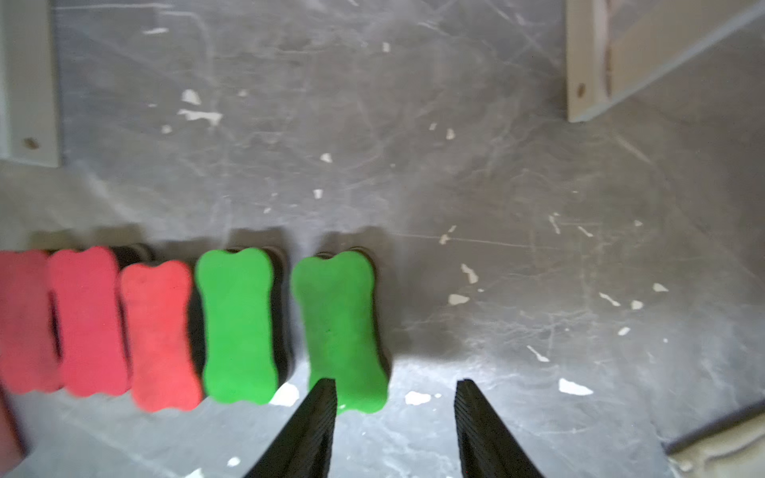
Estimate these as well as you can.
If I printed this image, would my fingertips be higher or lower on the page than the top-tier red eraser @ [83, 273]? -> Lower.
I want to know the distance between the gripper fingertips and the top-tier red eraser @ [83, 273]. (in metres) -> 0.163 metres.
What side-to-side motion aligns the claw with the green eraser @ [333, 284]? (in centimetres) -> Left: 2.7 centimetres.
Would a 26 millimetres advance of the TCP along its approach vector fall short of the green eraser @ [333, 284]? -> Yes.
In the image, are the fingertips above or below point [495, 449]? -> Above.
